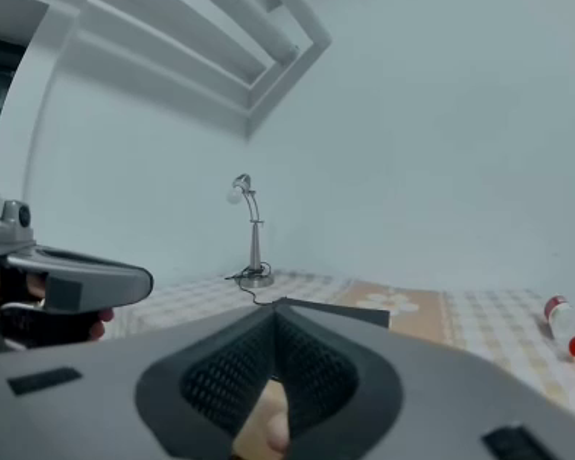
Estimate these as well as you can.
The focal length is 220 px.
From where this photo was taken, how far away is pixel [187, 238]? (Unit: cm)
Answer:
86.4 centimetres
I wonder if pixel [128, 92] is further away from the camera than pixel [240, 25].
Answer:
No
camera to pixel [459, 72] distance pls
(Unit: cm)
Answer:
58.0 centimetres
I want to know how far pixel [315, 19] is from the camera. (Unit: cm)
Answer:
70.8 centimetres
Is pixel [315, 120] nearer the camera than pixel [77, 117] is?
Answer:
No
